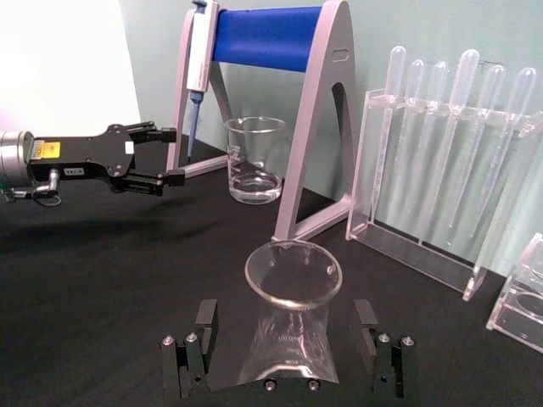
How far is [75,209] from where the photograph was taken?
1.621 feet

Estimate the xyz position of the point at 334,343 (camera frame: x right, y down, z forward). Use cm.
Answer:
(5.7, 12.2, 29.0)

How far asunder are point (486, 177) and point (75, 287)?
1.470 ft

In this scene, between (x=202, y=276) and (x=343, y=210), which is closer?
(x=202, y=276)

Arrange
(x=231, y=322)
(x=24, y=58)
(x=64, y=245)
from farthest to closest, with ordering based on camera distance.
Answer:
(x=24, y=58) > (x=64, y=245) > (x=231, y=322)

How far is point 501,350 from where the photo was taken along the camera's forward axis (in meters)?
0.28

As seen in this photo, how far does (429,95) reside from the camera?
32.6cm

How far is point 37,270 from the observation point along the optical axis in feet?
1.22

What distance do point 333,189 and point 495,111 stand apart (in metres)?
0.26

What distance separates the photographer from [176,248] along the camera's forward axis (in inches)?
16.22

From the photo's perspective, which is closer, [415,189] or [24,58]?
[415,189]

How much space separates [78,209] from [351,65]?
0.43 meters

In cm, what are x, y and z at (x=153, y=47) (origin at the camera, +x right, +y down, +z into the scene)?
(-29.2, -39.2, 83.2)

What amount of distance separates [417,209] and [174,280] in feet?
1.01

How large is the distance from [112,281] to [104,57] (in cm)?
79.1

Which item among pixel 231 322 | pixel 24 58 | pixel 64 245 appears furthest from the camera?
pixel 24 58

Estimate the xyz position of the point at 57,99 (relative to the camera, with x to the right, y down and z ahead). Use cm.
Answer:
(-56.7, -27.9, 88.4)

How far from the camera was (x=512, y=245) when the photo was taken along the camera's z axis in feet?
1.17

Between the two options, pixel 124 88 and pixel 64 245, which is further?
pixel 124 88

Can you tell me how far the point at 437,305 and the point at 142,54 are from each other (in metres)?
0.91

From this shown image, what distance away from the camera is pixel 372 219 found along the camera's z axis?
44.4 centimetres

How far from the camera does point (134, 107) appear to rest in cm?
101.7

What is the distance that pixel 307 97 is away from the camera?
35.9 cm
